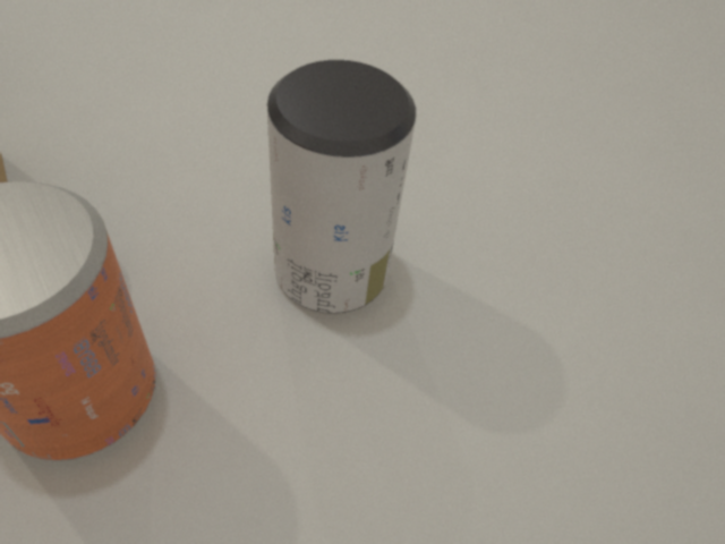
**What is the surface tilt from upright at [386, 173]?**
0°

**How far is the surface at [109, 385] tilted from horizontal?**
90°

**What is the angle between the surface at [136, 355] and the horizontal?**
90°

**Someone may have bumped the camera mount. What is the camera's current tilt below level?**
51°

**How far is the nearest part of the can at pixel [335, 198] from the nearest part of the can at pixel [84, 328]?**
8 cm

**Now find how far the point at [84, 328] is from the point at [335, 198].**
11 cm

